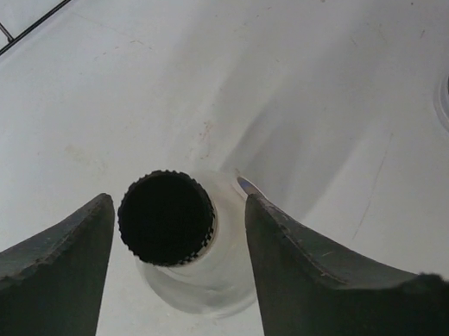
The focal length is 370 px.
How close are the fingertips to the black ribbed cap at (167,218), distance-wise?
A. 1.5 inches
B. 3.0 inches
A. 1.5 inches
